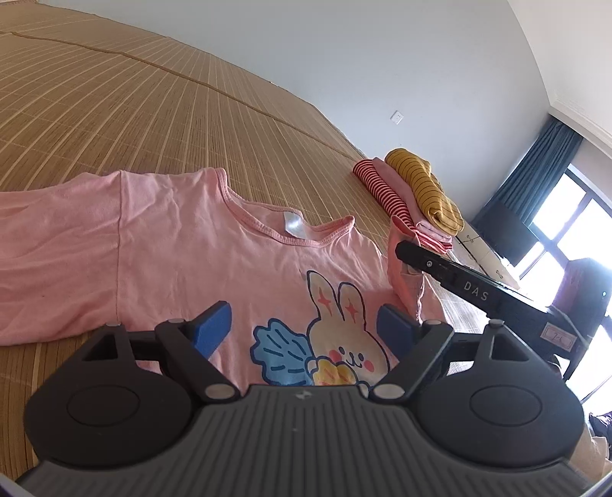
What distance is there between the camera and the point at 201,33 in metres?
1.130

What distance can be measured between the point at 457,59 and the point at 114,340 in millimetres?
2483

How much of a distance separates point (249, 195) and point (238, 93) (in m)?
0.547

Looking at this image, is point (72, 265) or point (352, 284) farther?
point (352, 284)

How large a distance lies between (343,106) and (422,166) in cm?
130.9

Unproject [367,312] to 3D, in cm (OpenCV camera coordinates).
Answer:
(6.8, 7.7, 29.9)

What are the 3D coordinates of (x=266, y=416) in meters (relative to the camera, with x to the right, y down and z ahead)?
(-0.008, 0.035, 0.050)

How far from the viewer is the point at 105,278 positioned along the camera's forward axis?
14.0 cm

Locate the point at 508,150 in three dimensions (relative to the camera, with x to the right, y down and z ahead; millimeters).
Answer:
(2397, -1062, 2618)

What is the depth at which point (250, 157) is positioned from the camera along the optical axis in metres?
0.414

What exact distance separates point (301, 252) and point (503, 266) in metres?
3.176

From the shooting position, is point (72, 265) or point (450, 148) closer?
point (72, 265)

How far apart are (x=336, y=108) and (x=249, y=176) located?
158.7 cm

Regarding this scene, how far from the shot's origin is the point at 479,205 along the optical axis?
10.242 ft

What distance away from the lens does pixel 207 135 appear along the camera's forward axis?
38.2 cm

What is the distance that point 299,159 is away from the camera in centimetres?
55.3

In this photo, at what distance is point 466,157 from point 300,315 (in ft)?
9.506

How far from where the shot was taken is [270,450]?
1.61 inches

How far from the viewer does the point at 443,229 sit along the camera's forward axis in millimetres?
595

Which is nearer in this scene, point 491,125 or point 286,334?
point 286,334

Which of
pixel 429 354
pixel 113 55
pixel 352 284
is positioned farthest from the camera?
pixel 113 55

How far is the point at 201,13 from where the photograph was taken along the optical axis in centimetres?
105.0

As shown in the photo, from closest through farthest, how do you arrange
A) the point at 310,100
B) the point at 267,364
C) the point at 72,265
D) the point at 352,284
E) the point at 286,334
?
the point at 72,265 → the point at 267,364 → the point at 286,334 → the point at 352,284 → the point at 310,100
